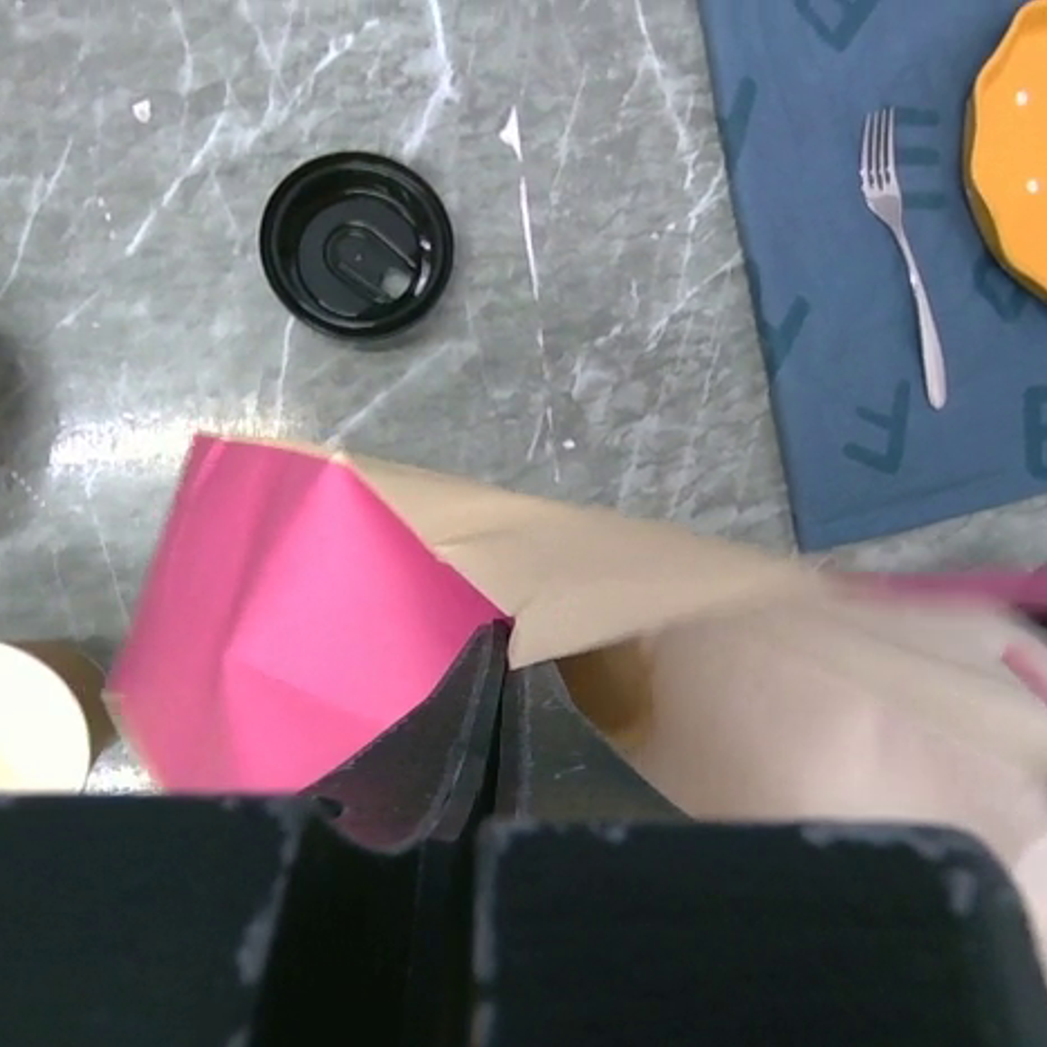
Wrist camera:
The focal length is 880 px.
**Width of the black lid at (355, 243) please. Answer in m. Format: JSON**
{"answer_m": 0.088}

